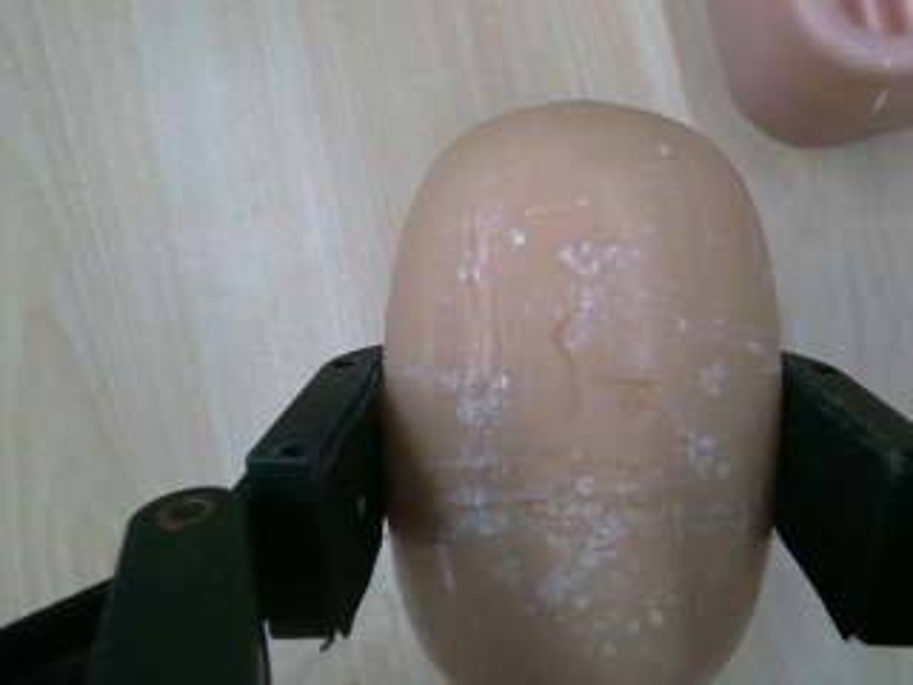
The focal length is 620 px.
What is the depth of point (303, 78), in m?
0.15
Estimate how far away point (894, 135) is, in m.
0.14
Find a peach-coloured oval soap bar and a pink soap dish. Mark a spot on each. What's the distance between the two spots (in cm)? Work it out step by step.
Peach-coloured oval soap bar: at (583, 352), depth ≈ 7.1 cm
Pink soap dish: at (848, 69), depth ≈ 11.5 cm
Difference in the image plane ≈ 7.5 cm
Depth difference = 11.5 - 7.1 = 4.4 cm
Distance = √(difference in the image plane² + depth difference²) = √(7.5² + 4.4²) = 8.7 cm
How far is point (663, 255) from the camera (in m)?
0.07
